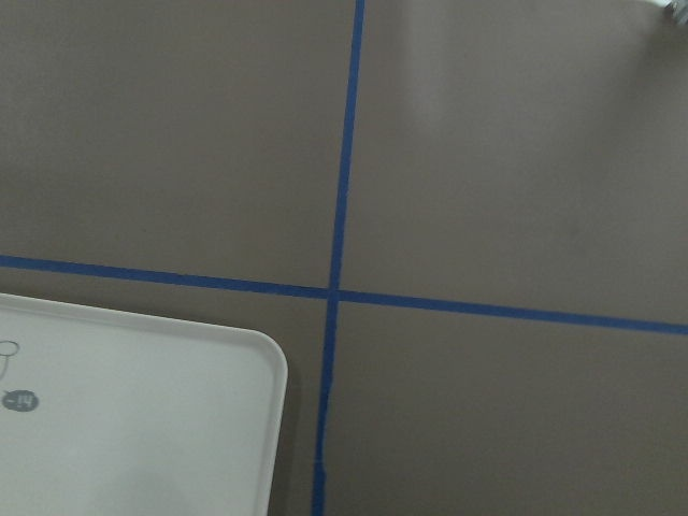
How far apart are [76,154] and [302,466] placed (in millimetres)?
347

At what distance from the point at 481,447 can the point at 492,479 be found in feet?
0.083

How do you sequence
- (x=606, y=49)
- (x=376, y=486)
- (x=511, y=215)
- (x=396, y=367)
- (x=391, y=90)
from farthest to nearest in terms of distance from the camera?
(x=606, y=49)
(x=391, y=90)
(x=511, y=215)
(x=396, y=367)
(x=376, y=486)

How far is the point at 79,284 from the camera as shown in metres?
0.425

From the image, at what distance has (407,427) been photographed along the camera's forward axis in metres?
0.406

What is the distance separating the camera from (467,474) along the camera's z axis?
397mm

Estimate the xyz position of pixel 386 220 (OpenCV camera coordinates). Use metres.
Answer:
(0.039, -0.037, 0.466)

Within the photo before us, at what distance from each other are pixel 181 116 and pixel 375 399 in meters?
0.324

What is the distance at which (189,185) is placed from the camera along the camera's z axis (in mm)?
464

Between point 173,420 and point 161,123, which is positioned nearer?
point 173,420

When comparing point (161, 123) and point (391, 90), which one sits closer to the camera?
point (161, 123)

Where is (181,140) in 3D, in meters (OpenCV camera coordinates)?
(-0.156, -0.115, 0.478)

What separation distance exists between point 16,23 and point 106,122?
0.520 ft

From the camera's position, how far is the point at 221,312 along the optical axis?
42.6 centimetres

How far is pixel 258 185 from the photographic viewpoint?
0.469 meters

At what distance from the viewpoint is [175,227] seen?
0.449 m

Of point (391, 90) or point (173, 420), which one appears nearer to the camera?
point (173, 420)

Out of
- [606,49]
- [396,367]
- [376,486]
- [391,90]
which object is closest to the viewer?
[376,486]

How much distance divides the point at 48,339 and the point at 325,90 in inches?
13.40

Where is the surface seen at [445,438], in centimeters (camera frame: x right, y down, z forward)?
(8.2, 14.4, 40.5)

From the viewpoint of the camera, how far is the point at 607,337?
444 mm

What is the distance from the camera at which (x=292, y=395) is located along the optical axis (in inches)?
16.06

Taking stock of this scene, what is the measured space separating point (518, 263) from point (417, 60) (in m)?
0.241
